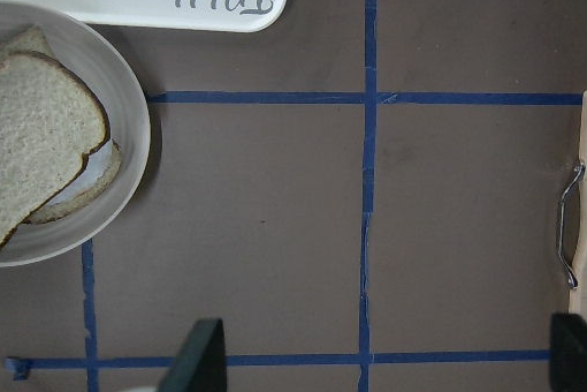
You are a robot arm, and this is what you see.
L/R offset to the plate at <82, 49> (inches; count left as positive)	+9.1
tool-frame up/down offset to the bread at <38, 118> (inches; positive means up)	+1.6
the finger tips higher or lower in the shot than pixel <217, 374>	higher
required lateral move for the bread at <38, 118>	left
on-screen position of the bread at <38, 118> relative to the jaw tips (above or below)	above
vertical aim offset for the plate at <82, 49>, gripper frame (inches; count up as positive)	+3.8
